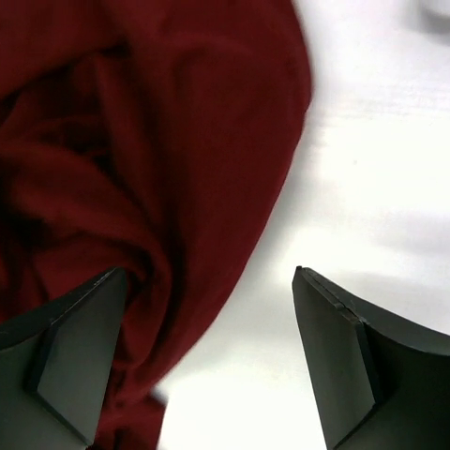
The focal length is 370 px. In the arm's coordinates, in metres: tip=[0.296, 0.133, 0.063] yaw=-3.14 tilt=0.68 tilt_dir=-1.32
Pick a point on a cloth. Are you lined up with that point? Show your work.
Cloth: at (103, 135)
Spot straight below the gripper: (221, 253)
Error right in the image ≈ -0.061 m
Error up in the image ≈ 0.057 m
Image right, in the arm's axes = (cos(yaw), sin(yaw)) = (cos(-3.14), sin(-3.14)) = (-1.000, -0.002)
Image up, in the arm's axes = (-sin(yaw), cos(yaw)) = (0.002, -1.000)
Move = error right × image right + error up × image up = -0.061 × (-1.000, -0.002) + 0.057 × (0.002, -1.000) = (0.061, -0.057) m
New position = tip + move = (0.296, 0.133) + (0.061, -0.057) = (0.357, 0.076) m
Distance to move = √(0.061² + (-0.057)²) = 0.083 m
Lined up (within 0.02 m)? 0.083 ≥ 0.02, so no
